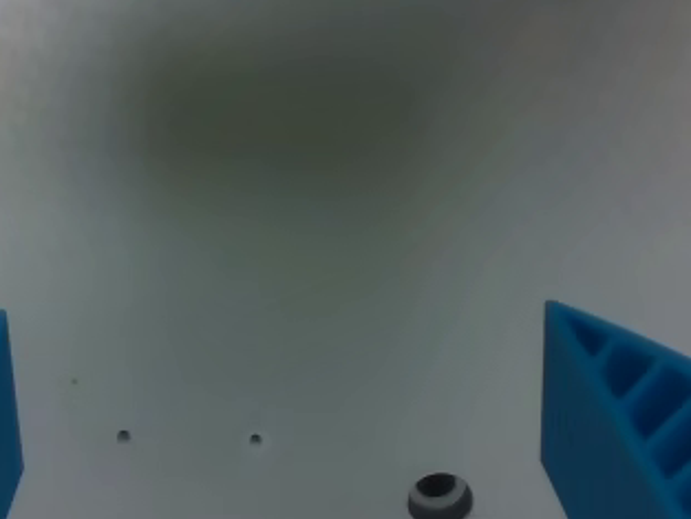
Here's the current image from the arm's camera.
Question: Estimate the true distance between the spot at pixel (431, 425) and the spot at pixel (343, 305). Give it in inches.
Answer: about 1.7 inches

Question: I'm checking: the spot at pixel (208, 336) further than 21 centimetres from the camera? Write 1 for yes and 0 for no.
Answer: 1

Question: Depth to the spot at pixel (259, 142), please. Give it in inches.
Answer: about 12.8 inches

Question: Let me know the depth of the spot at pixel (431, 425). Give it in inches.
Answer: about 14.2 inches

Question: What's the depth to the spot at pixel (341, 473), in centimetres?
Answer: about 36.5 centimetres

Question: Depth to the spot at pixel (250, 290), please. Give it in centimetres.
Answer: about 34.2 centimetres

